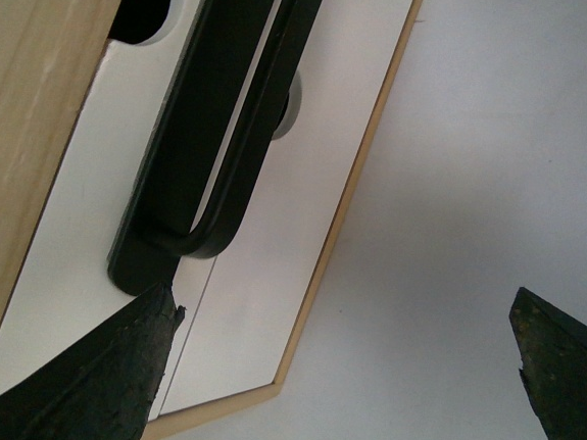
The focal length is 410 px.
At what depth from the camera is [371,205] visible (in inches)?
11.80

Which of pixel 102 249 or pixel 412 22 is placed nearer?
pixel 102 249

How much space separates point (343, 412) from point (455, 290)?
0.115 meters

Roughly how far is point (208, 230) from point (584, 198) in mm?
216

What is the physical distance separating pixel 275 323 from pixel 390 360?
8.2 centimetres

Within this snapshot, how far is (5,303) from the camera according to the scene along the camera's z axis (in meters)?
0.133

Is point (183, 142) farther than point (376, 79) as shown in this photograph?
No

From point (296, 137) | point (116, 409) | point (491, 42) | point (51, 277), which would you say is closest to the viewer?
point (116, 409)

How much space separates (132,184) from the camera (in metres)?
0.153

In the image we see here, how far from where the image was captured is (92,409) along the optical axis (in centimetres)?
7.0

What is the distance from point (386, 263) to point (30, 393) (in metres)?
0.246

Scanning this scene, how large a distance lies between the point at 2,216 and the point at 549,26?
0.311 metres

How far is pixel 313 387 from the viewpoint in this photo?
29.6 cm

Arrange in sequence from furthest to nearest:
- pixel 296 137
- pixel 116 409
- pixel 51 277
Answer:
pixel 296 137, pixel 51 277, pixel 116 409

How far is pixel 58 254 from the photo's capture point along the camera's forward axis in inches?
5.57

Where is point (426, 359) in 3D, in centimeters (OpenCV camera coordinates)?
(8.6, 9.0, 26.0)

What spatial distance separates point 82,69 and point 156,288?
0.076m

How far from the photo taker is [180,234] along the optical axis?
0.509 feet

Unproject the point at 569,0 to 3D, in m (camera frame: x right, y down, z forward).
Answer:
(0.174, -0.139, 0.253)

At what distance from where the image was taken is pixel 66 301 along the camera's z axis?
5.86 inches

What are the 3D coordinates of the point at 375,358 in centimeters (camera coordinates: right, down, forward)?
(5.6, 9.5, 27.7)

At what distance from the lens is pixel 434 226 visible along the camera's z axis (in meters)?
0.273
